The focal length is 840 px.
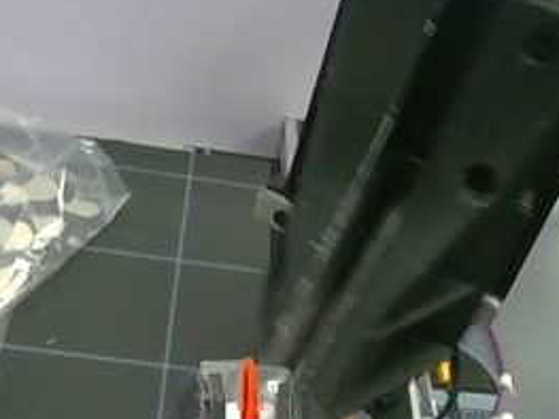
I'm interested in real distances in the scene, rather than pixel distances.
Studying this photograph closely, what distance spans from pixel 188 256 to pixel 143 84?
8.33 inches

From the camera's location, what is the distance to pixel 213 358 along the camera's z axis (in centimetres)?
55.5

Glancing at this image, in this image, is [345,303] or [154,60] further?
[154,60]

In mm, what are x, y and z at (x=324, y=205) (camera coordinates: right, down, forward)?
(10, -1, 195)

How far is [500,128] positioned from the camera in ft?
0.628

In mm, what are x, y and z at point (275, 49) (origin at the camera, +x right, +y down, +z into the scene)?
(-4, -140, 757)

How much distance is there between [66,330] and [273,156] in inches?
12.99

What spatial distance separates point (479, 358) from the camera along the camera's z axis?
1.963 ft

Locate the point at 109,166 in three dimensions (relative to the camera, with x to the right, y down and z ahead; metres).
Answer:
(-0.136, -0.033, 0.673)

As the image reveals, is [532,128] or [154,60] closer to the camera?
[532,128]

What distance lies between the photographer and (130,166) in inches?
27.72

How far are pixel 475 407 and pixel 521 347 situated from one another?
83 mm

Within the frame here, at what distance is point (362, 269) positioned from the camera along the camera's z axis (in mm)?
192

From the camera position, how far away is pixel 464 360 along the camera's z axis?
1.942 feet

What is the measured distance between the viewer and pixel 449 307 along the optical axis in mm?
214

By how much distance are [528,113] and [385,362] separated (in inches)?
2.73

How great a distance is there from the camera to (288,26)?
2.438 feet

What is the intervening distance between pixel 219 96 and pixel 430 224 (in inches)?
23.96

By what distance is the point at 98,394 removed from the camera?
51.7 centimetres

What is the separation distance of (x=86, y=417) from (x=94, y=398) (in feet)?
0.051

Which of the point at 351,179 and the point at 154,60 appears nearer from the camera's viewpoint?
the point at 351,179
